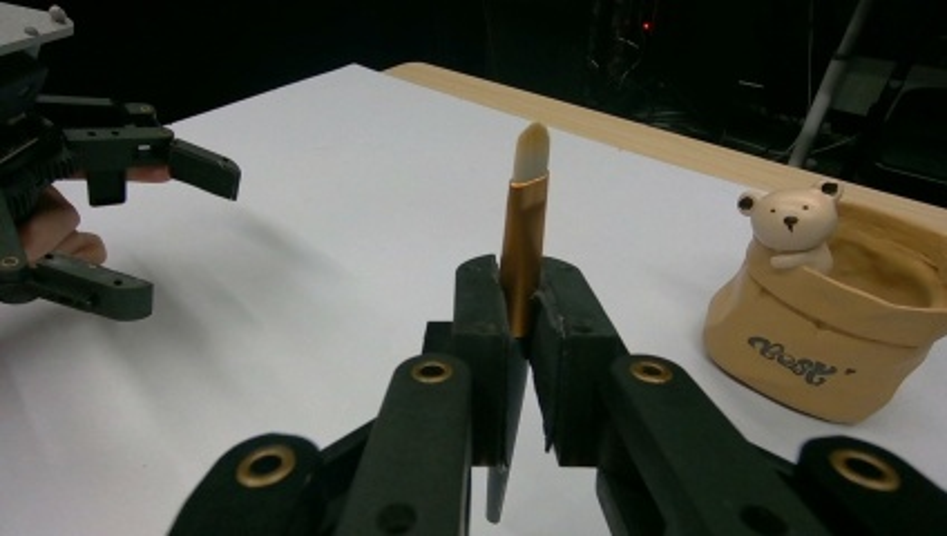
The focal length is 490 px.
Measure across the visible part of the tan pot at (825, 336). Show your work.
Actual size ≈ 9.6 cm
Edge pixels: (793, 407), (862, 207)
Size in pixels = √((862 - 793)² + (407 - 207)²) = 212 px
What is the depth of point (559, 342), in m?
0.076
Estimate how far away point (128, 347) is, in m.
0.280
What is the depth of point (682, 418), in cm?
5.9
